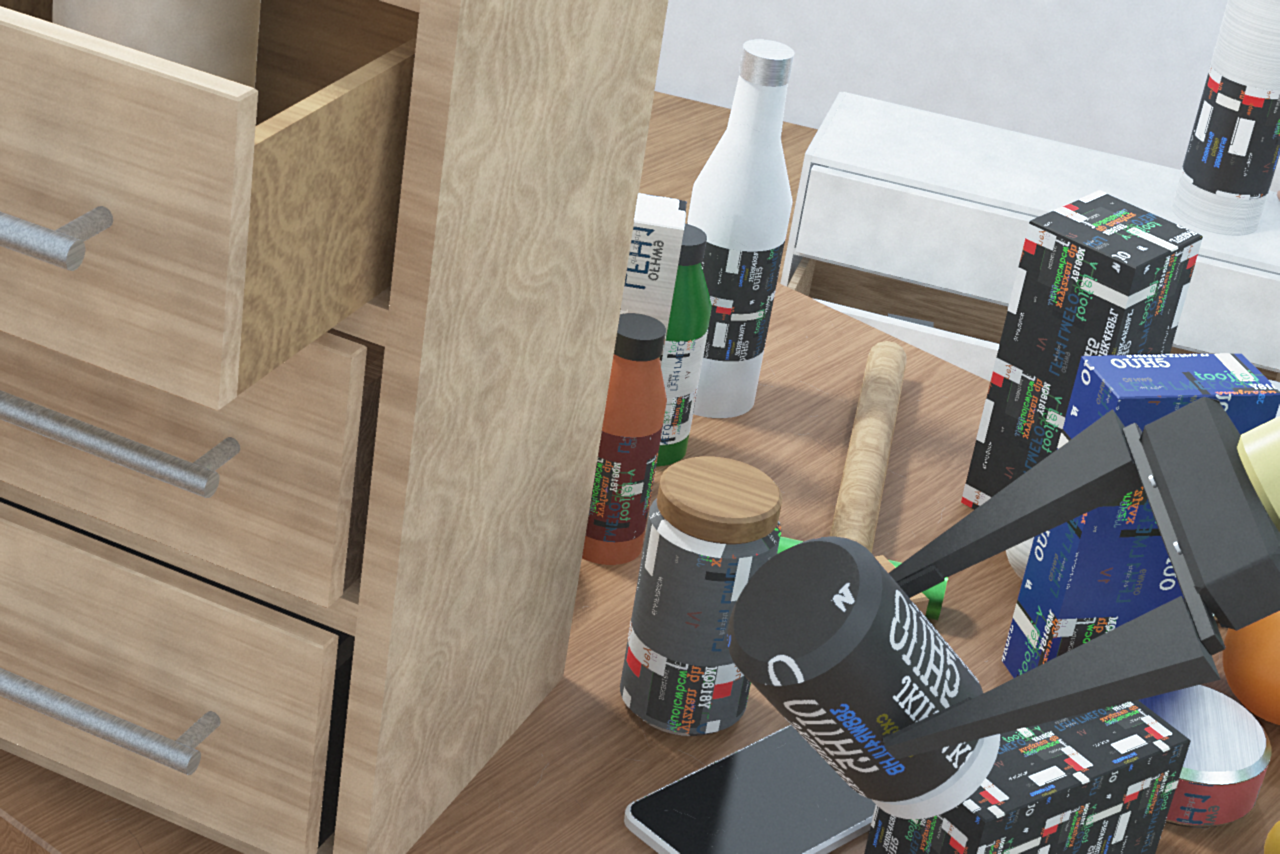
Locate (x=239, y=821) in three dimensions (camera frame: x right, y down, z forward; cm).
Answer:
(-17.6, 17.3, 107.3)

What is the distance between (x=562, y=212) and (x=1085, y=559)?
367 millimetres

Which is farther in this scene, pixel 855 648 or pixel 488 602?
pixel 488 602

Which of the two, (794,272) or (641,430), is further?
(794,272)

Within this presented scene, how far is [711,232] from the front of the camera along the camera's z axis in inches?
57.08

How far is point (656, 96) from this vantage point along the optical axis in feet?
12.844

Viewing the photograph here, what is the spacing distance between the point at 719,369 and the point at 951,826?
0.463 metres

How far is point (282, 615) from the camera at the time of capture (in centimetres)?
102.6

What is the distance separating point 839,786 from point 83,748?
0.360 meters

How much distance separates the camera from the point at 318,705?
102.5 cm

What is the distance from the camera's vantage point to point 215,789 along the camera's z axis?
3.513 ft

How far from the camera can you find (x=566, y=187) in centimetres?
102.8

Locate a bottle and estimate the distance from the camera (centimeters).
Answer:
(628, 443), 130.7 centimeters

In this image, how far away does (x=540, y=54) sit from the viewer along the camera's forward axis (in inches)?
37.60

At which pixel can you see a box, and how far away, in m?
[1069,311], 1.367 m

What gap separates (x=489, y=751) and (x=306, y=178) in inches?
15.75

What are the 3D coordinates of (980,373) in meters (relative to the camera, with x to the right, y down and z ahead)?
(0.334, -0.052, 2.394)

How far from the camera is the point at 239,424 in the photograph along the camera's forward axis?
38.58 inches

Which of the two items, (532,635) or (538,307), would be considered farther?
(532,635)
